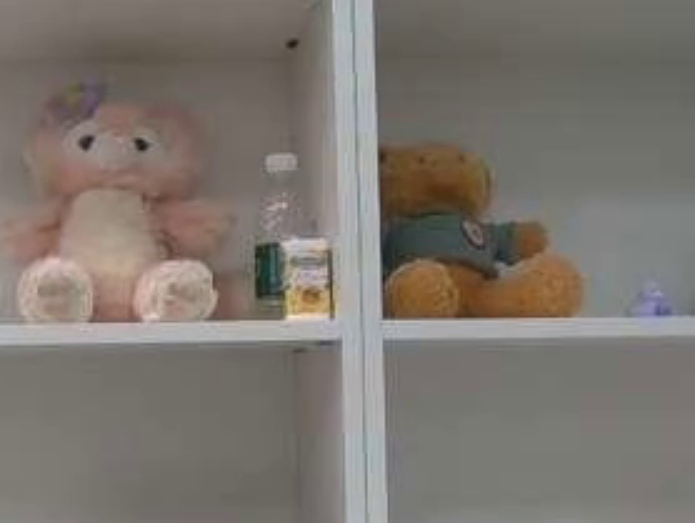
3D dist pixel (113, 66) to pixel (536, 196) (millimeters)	520
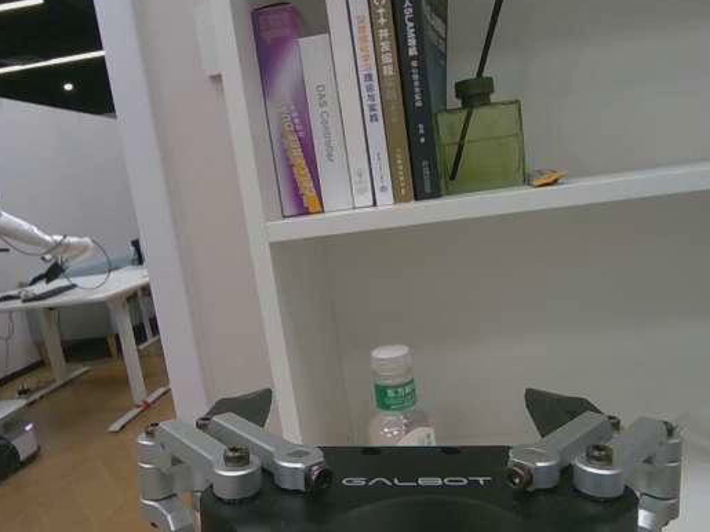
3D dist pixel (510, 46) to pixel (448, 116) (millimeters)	175
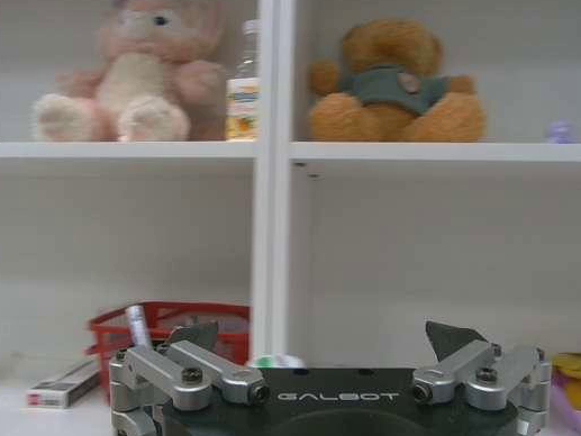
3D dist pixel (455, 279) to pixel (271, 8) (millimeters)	470
